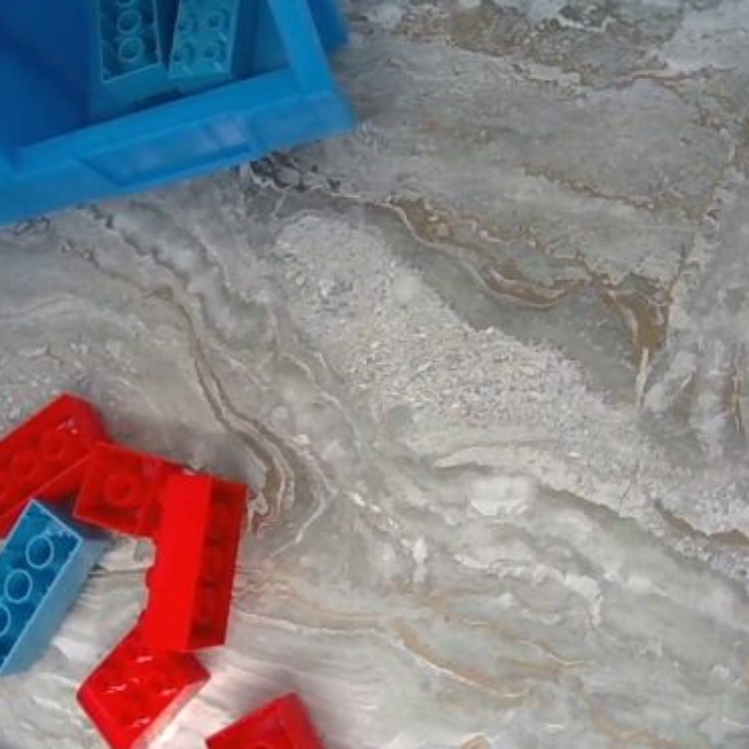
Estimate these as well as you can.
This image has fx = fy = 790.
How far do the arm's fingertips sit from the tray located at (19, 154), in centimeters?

About 30.4 cm.

